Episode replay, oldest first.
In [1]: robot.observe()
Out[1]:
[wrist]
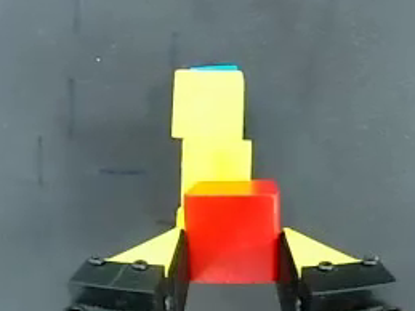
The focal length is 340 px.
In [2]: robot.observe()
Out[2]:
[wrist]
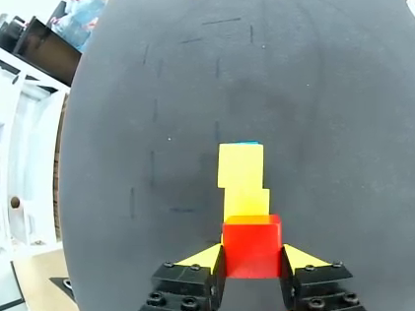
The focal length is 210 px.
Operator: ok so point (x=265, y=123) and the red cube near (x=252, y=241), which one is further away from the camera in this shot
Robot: point (x=265, y=123)
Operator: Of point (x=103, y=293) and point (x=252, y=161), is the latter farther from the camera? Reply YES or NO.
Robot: NO
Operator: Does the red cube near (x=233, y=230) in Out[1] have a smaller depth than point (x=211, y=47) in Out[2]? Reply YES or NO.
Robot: YES
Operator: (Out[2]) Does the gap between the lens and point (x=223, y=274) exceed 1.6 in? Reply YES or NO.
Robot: YES
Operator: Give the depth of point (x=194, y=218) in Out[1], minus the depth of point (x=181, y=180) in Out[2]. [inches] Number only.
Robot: -5
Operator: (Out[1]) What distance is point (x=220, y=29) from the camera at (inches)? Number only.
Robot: 9
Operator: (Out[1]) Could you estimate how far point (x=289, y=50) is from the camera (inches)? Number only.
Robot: 9
